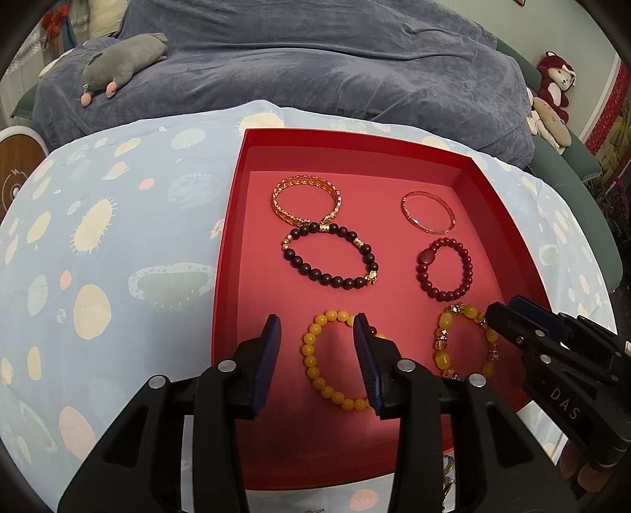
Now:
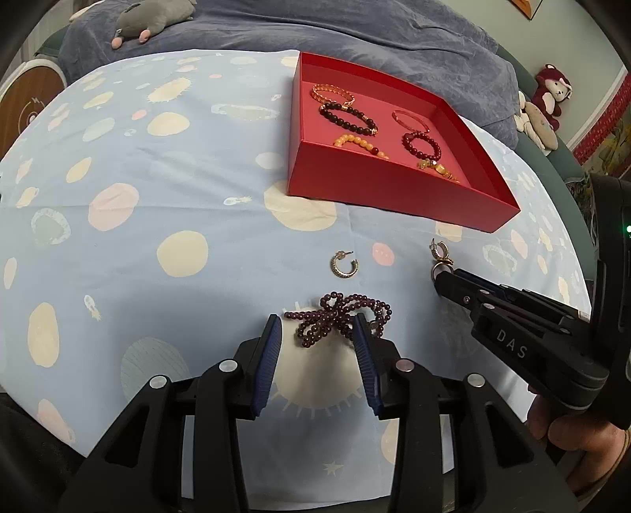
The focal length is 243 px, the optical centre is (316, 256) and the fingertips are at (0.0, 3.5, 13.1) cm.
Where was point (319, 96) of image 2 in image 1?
[281, 212]
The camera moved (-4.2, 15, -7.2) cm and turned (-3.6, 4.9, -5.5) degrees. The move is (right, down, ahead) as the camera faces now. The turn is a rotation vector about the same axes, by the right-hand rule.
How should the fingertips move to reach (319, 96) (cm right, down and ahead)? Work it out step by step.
Match in image 1: (281, 212)
Lens distortion: too large to triangulate
Depth ≈ 25.6 cm
Right of the camera ≈ 0.4 cm
Down from the camera ≈ -19.9 cm
Offset = (right, down, depth) - fingertips = (0.4, -19.9, 25.6) - (0.0, 3.5, 13.1) = (0.4, -23.4, 12.5) cm
Would the fingertips close on that exact spot? no
